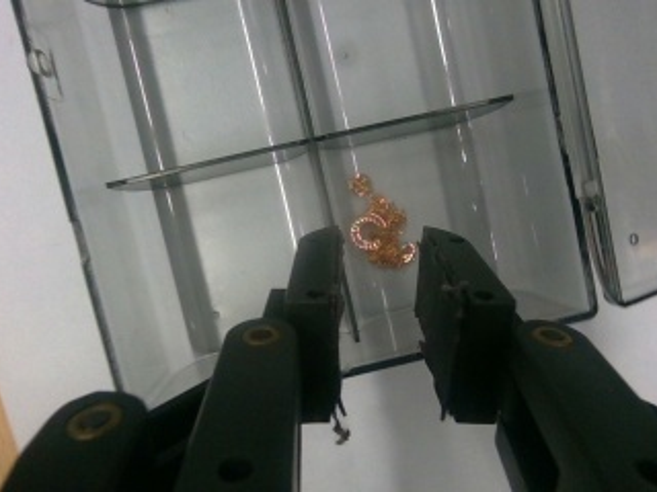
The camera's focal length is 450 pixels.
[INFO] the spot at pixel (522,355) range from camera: 6.8 cm
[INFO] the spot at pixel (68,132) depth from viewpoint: 14.6 cm
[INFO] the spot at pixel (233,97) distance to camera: 14.6 cm
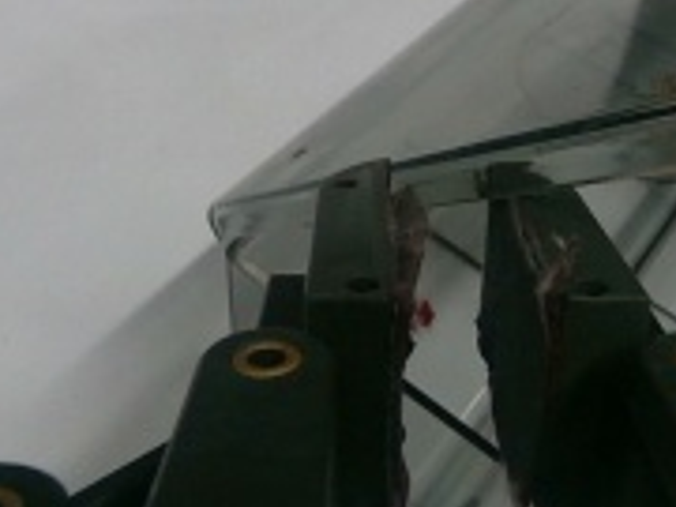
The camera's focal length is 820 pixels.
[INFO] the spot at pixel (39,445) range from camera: 17.1 cm
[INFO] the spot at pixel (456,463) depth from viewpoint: 17.6 cm
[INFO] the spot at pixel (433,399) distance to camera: 18.4 cm
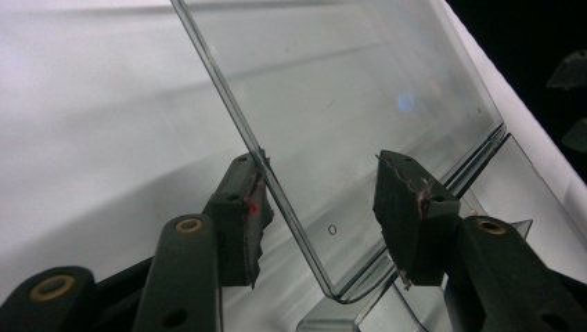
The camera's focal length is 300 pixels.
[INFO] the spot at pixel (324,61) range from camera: 19.7 cm
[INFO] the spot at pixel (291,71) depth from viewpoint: 17.8 cm
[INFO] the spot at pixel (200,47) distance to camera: 14.6 cm
